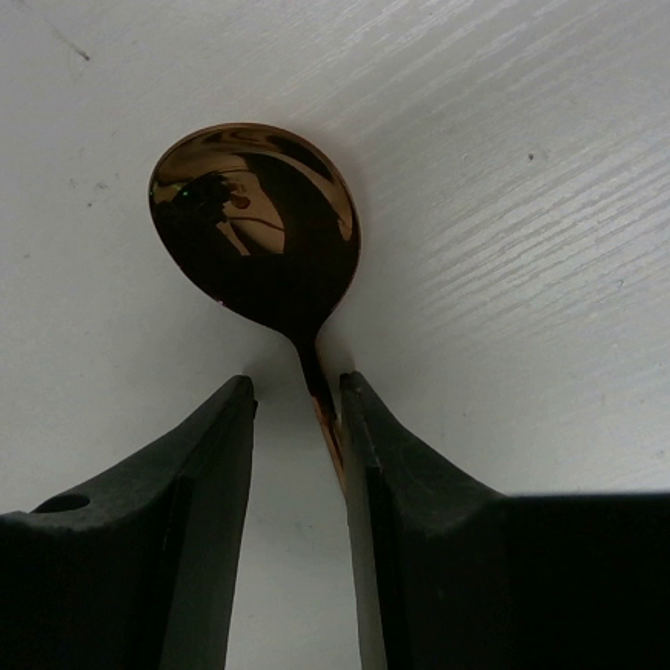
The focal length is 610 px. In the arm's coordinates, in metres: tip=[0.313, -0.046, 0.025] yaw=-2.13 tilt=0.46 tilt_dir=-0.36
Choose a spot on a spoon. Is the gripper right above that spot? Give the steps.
Spoon: at (257, 217)
Spot straight below the gripper: (298, 378)
Gap right in the picture ≈ -0.006 m
Gap up in the picture ≈ 0.043 m
Picture right, in the arm's axes = (cos(yaw), sin(yaw)) = (cos(-2.13), sin(-2.13)) = (-0.531, -0.848)
Picture up, in the arm's axes = (-sin(yaw), cos(yaw)) = (0.848, -0.531)
Move = gap right × picture right + gap up × picture up = -0.006 × (-0.531, -0.848) + 0.043 × (0.848, -0.531) = (0.040, -0.018) m
New position = tip + move = (0.313, -0.046) + (0.040, -0.018) = (0.353, -0.064) m
Distance to move = √(0.040² + (-0.018)²) = 0.044 m
Lined up (within 0.02 m)? 0.044 ≥ 0.02, so no
